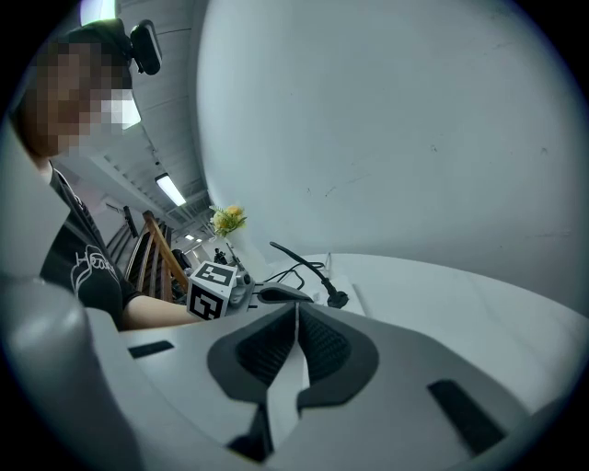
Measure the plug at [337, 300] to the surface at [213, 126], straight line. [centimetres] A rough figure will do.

123 centimetres.

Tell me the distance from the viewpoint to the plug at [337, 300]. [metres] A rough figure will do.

0.21 metres.

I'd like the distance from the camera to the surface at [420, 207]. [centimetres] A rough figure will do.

20 centimetres.

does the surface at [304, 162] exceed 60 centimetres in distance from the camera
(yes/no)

No.

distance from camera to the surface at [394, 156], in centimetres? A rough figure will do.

20 centimetres.

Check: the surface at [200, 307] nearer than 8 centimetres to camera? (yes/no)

No.

